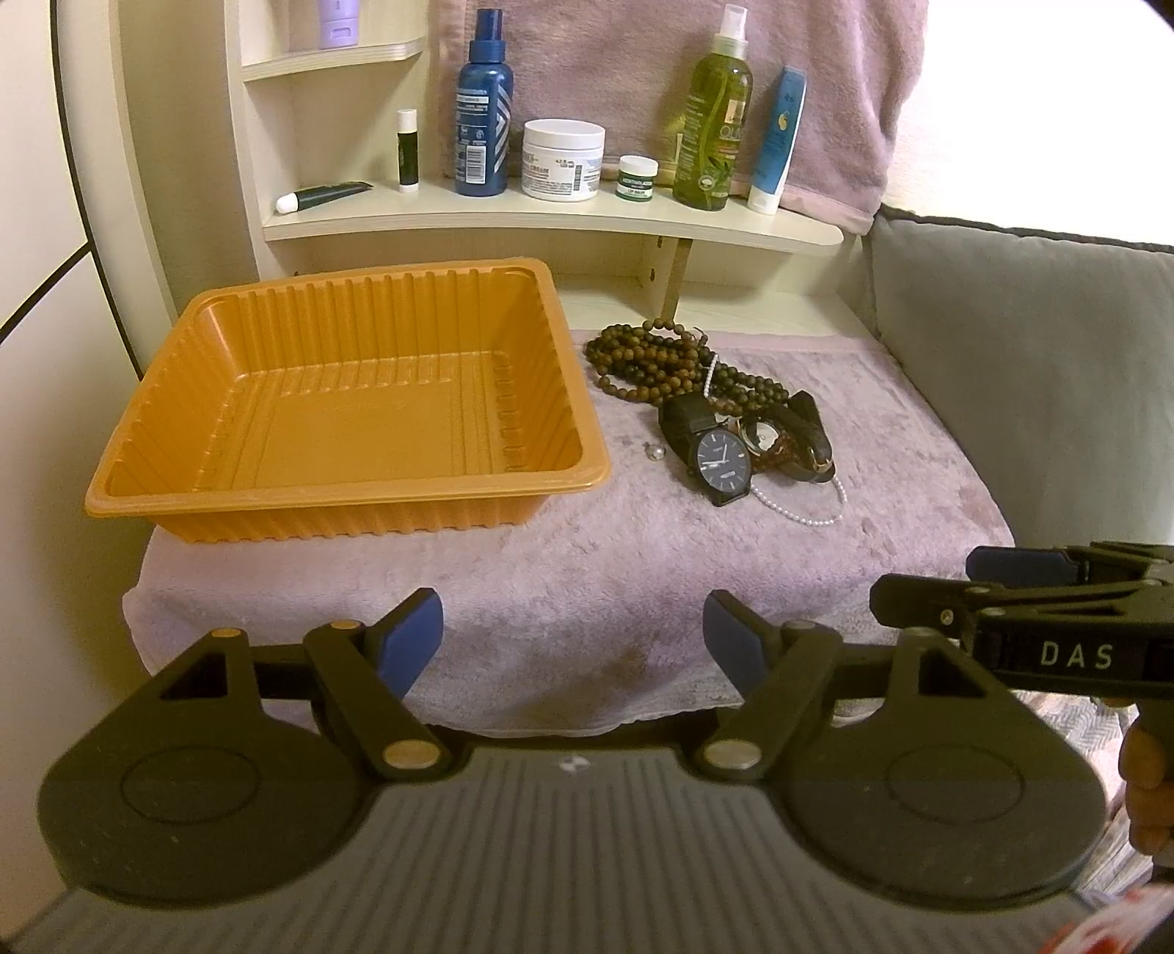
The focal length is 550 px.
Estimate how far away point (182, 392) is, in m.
0.29
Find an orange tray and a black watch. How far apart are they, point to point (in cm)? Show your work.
Orange tray: at (409, 398), depth ≈ 36.0 cm
Black watch: at (715, 455), depth ≈ 32.7 cm
Difference in the image plane ≈ 20.2 cm
Depth difference = 36.0 − 32.7 = 3.3 cm
Distance = √(difference in the image plane² + depth difference²) = √(20.2² + 3.3²) = 20.5 cm
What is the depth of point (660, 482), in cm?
33.1
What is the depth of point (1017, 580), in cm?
18.1
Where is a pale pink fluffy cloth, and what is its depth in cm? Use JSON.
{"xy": [613, 64], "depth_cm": 35.3}
